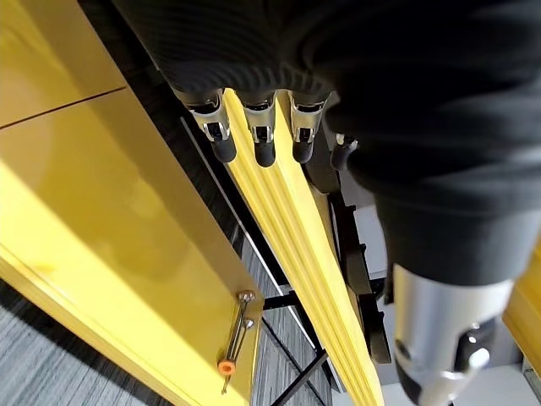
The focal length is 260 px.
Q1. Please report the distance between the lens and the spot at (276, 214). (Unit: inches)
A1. 10.6 in.

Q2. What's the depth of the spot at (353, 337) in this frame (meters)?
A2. 0.425 m.

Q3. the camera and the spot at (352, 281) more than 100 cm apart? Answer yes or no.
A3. No.

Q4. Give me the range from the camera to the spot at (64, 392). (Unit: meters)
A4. 0.503 m.

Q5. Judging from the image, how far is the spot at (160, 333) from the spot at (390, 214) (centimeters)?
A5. 56.5 cm.

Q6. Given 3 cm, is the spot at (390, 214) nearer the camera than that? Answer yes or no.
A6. No.

